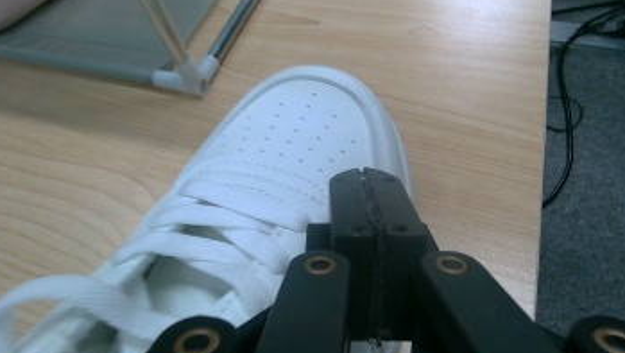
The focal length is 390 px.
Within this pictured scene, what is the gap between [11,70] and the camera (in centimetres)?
29.5

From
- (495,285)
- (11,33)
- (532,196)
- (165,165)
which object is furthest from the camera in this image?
(11,33)

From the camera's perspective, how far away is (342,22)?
0.27m

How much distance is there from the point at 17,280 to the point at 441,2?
1.010ft

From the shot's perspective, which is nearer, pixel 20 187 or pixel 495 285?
pixel 495 285

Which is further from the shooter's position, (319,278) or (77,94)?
(77,94)

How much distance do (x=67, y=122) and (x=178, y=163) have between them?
91 millimetres

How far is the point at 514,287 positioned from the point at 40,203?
10.08 inches

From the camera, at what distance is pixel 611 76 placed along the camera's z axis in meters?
0.97

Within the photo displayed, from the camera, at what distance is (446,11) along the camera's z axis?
0.871 ft

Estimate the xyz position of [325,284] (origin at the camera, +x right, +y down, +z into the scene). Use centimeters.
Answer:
(0.2, 1.8, 6.7)

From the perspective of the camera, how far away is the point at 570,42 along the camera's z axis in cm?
103.9

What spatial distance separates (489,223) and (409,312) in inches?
5.01

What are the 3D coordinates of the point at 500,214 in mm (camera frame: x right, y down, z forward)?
(92, 19, 187)

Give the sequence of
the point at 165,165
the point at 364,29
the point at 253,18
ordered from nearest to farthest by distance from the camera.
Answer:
the point at 165,165, the point at 364,29, the point at 253,18

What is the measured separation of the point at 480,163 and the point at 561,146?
86.1 cm

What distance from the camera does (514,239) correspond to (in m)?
0.18

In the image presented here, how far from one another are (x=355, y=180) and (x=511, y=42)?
19.4 centimetres

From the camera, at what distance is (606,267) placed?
2.464 feet

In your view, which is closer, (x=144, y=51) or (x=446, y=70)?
(x=446, y=70)

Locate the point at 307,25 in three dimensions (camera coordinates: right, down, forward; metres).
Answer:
(-0.004, -0.107, 0.277)

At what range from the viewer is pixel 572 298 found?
0.73 m

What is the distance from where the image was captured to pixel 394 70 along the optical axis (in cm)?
24.5
